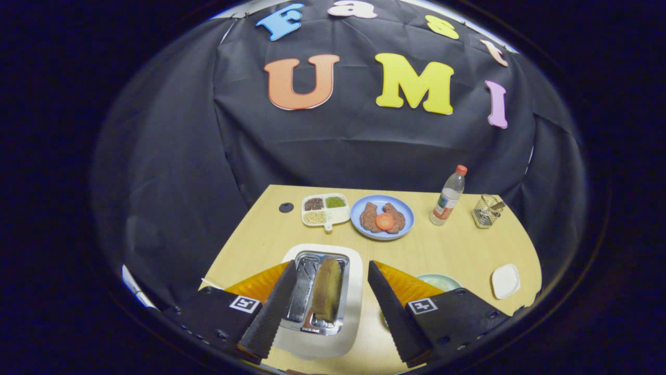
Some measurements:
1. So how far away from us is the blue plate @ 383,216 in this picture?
499 mm
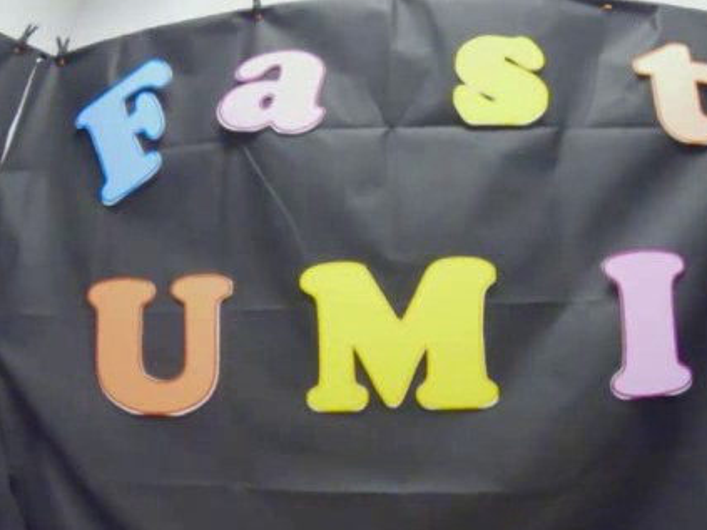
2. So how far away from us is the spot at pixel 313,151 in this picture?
1065 mm
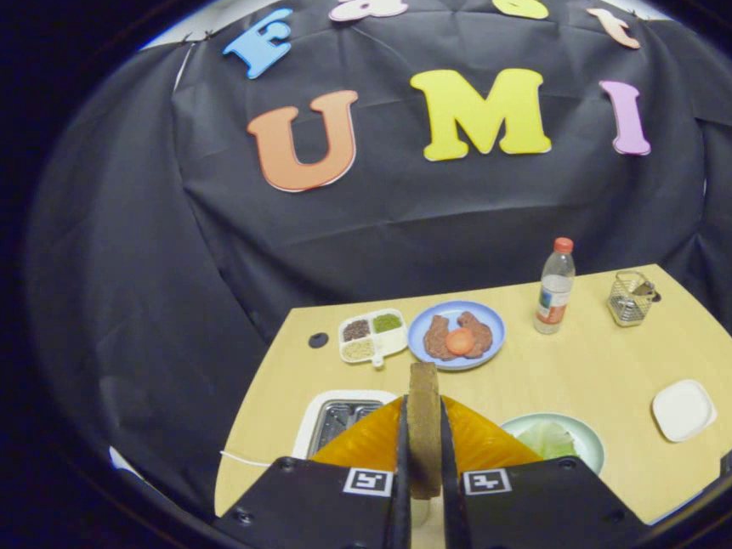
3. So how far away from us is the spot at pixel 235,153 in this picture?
677 mm
